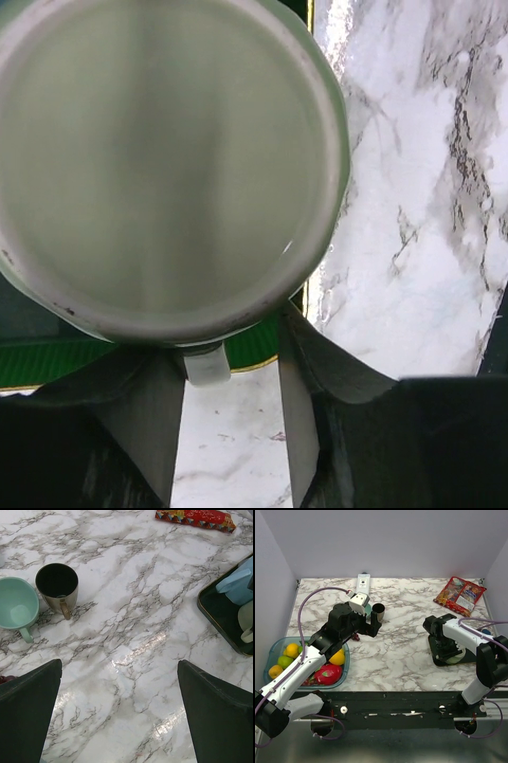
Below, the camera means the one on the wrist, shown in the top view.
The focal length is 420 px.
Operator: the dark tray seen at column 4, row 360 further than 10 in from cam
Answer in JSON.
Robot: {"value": false}
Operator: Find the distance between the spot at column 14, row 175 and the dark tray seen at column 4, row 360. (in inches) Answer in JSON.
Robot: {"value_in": 5.0}
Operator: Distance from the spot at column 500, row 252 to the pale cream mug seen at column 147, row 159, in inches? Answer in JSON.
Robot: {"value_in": 7.2}
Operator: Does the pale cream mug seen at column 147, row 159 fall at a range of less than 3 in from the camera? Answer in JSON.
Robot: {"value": false}
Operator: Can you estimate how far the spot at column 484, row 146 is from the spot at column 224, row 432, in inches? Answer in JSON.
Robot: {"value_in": 7.6}
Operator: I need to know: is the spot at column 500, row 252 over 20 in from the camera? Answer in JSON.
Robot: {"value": false}
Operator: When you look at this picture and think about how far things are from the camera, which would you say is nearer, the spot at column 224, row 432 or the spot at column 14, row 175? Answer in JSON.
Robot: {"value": "spot at column 14, row 175"}
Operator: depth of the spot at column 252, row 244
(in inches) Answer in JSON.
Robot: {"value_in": 4.2}
